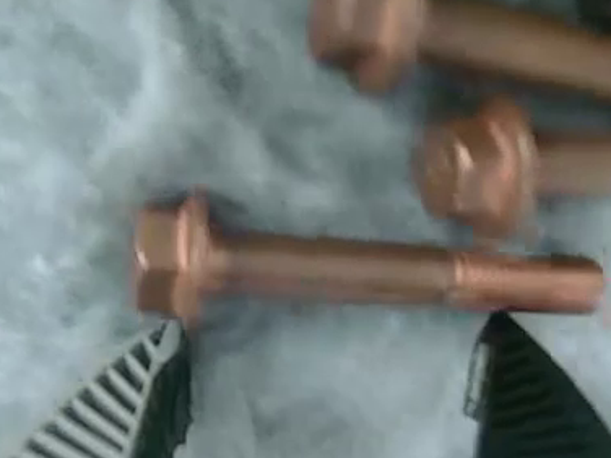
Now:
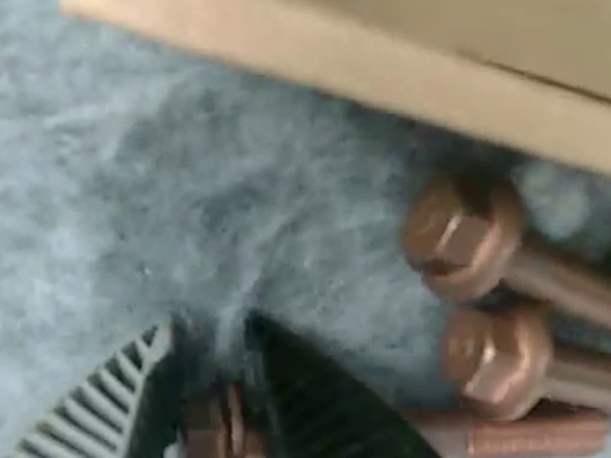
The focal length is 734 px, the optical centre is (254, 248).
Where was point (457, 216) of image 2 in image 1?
moved
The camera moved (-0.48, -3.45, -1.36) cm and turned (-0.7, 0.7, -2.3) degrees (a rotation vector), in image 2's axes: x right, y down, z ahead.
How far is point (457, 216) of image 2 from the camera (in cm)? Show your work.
In image 1: it moved, so can't triangulate
Estimated depth ≈ 10.1 cm
